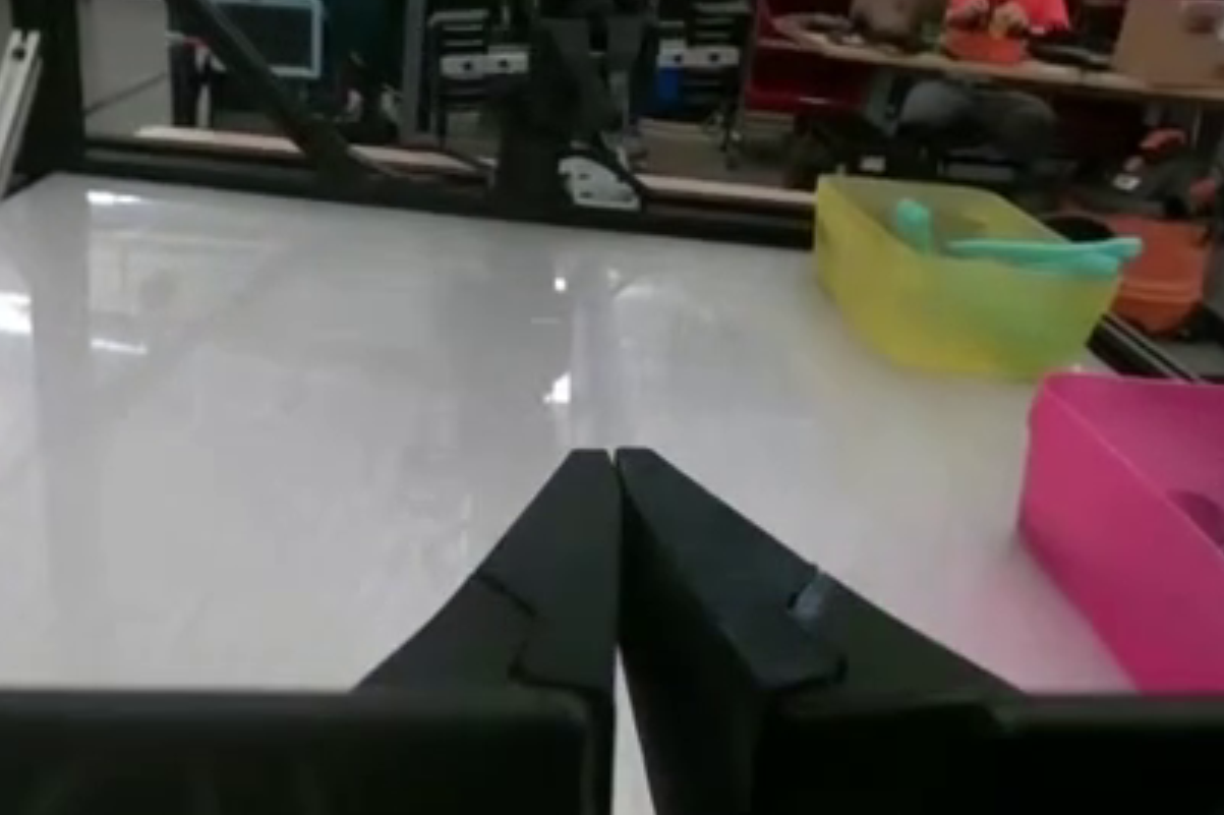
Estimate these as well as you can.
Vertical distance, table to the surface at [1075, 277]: 2.9 in
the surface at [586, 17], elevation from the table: 6.6 in
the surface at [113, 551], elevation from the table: 0.0 in
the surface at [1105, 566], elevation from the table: 1.2 in
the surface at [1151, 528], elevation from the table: 2.3 in
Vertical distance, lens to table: 9.0 in
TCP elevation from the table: 6.7 in
